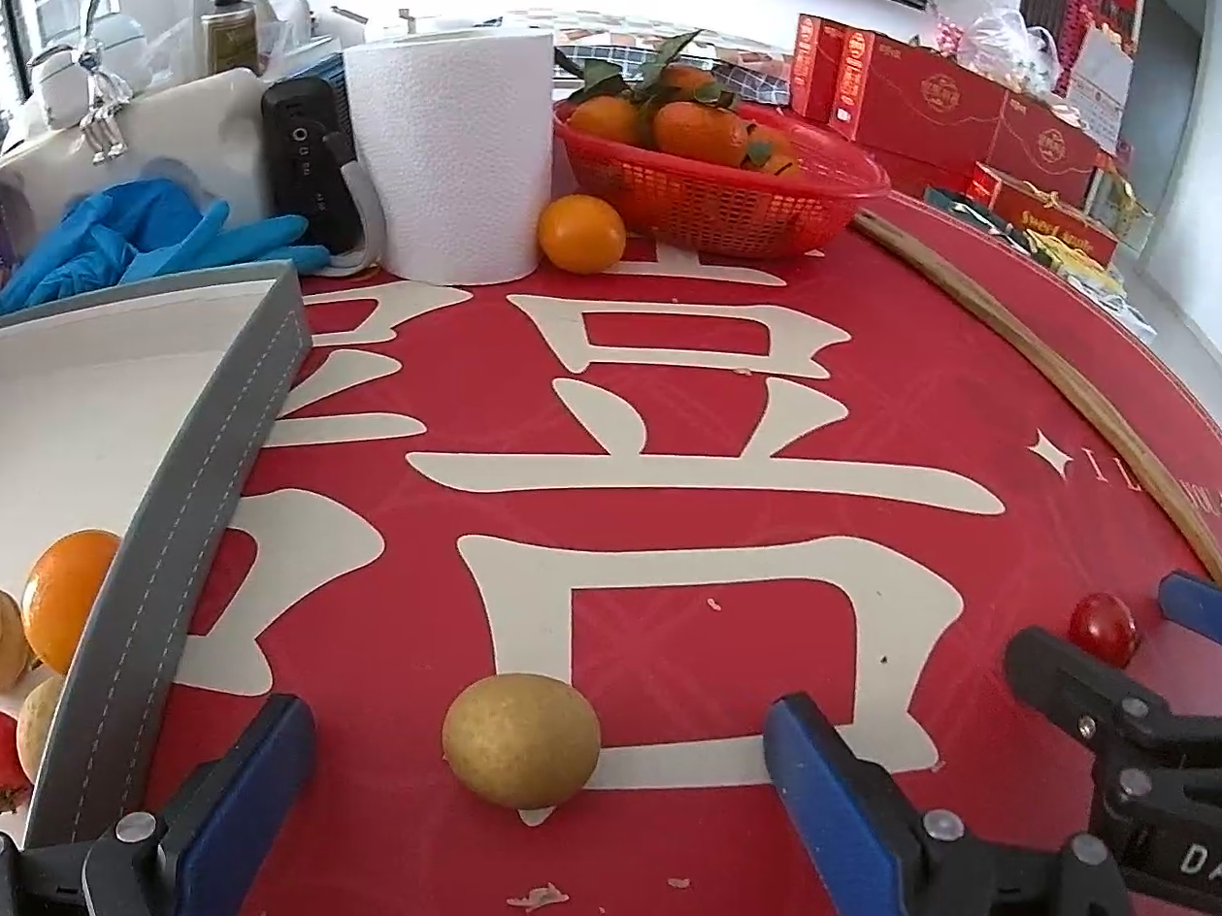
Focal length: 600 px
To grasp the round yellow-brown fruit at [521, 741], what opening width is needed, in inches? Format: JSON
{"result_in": 1.1}
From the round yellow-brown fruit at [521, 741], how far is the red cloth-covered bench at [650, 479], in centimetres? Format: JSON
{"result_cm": 8.6}
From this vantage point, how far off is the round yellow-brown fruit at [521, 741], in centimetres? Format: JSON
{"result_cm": 9.3}
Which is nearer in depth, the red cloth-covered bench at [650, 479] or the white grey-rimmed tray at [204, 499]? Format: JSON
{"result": "white grey-rimmed tray"}
